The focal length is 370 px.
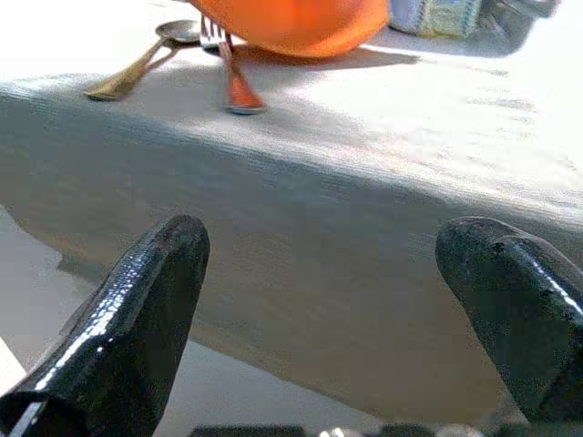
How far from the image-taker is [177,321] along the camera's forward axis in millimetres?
78

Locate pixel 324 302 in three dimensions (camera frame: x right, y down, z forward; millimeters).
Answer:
(18, 44, 186)

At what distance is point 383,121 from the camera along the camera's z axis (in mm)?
182

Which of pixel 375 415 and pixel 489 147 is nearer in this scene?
pixel 489 147

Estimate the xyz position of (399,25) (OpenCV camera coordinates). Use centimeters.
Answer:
(12.2, -21.0, 40.5)

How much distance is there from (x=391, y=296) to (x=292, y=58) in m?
0.192

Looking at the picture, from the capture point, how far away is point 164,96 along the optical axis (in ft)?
0.627

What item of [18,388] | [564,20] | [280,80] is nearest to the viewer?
[18,388]

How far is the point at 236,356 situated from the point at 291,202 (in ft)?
0.540

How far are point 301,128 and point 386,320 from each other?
98mm

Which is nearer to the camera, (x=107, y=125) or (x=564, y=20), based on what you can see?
(x=107, y=125)

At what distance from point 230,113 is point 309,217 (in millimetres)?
66

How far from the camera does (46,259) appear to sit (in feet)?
0.968

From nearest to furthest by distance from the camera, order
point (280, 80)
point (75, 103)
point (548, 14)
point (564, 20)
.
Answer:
1. point (75, 103)
2. point (280, 80)
3. point (564, 20)
4. point (548, 14)

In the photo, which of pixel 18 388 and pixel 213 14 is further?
pixel 213 14

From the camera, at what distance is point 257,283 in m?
0.200

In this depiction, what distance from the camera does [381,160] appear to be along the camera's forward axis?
147mm

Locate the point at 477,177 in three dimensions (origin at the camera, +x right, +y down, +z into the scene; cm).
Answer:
(7.2, -1.4, 13.9)

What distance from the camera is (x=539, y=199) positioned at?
0.420 ft

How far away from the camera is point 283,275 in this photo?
18.5 centimetres

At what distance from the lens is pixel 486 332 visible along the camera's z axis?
8.4 centimetres

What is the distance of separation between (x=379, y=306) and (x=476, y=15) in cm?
38.5

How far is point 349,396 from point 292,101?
18.8 cm
